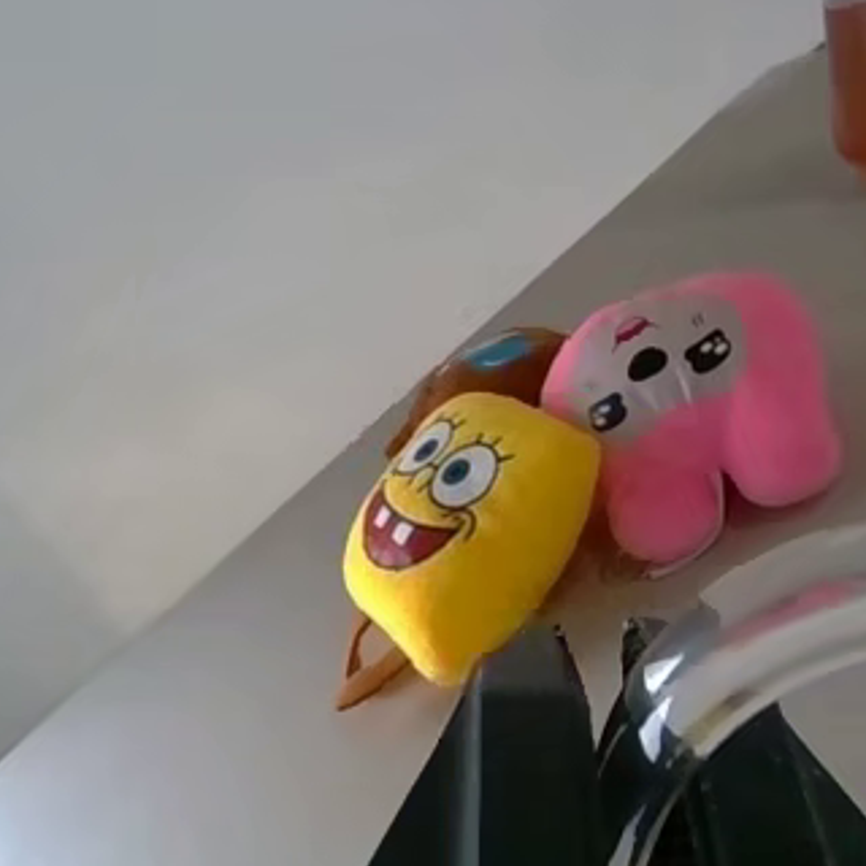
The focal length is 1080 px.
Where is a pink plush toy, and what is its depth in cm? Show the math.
Position in the image: (694, 377)
Endpoints: (604, 455), (816, 346)
Span in pixels = sqrt((816 - 604)^2 + (455 - 346)^2) = 238 px
Actual span: about 7.1 cm
Distance = focal length * actual span / span in pixels = 1080 * 7.1 / 238 = 32.2 cm
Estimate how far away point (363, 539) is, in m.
0.345
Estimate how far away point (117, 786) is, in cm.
40.7
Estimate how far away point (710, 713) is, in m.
0.075
